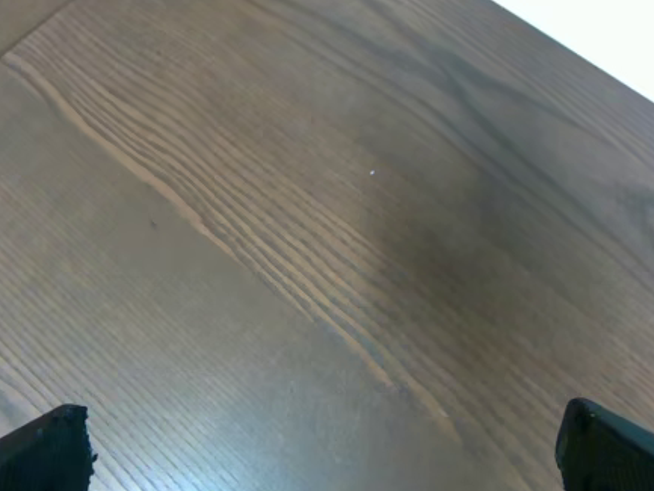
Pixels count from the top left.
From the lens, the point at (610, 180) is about 43.5 cm away.
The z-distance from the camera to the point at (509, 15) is 48.4 cm.
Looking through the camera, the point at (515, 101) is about 45.4 cm away.
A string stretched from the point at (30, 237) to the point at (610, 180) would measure 49.1 cm.
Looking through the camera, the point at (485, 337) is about 38.4 cm away.
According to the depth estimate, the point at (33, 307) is 36.8 cm from the camera.
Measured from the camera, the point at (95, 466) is 33.7 cm away.
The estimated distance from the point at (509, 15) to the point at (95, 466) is 53.1 cm.
